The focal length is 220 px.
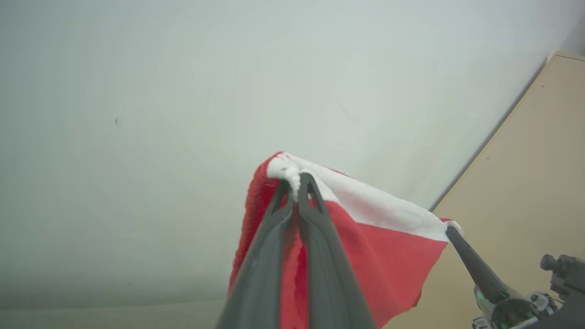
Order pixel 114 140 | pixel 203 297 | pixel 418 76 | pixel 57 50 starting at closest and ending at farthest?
pixel 57 50 < pixel 114 140 < pixel 418 76 < pixel 203 297

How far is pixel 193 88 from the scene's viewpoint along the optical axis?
1.164 ft

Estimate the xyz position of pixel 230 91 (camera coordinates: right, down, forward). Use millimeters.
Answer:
(-110, -144, 380)

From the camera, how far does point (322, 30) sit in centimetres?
38.7

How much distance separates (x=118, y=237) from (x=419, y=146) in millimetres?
767

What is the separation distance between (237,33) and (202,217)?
372mm

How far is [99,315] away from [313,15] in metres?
0.62

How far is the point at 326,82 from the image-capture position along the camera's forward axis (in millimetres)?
435

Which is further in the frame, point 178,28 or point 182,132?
point 182,132

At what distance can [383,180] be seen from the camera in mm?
649

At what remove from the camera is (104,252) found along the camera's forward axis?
408 mm

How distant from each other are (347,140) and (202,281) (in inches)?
20.62

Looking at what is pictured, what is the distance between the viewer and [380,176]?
2.078 ft

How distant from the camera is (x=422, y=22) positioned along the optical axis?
0.46 meters

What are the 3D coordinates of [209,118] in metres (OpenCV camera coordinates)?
(-0.150, -0.100, 0.391)

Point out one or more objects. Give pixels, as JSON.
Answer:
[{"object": "beige panel", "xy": [526, 183]}, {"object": "garment", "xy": [374, 246]}]

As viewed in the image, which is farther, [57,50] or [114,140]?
[114,140]

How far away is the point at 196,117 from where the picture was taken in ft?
1.25
